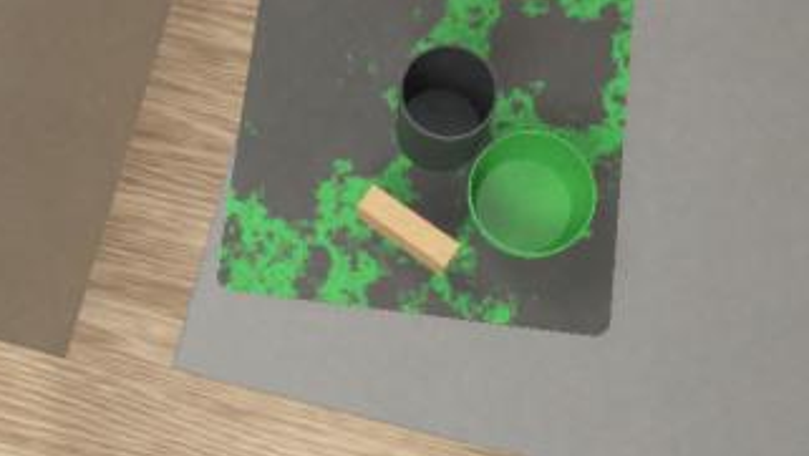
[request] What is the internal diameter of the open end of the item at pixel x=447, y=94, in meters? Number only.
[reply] 0.077
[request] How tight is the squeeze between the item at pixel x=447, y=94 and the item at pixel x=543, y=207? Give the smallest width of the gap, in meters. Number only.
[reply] 0.009
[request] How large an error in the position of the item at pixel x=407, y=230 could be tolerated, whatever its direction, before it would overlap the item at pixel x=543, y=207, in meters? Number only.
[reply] 0.021
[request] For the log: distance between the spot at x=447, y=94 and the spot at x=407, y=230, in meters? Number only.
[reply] 0.154
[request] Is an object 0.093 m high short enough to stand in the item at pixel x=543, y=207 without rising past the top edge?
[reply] no
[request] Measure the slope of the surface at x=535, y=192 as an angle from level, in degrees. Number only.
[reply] 0
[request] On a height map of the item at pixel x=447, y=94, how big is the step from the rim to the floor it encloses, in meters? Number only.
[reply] 0.123
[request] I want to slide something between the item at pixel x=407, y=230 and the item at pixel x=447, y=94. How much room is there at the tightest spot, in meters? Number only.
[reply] 0.047
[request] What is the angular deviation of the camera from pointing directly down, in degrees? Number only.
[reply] 10
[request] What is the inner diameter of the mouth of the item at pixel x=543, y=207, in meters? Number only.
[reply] 0.106
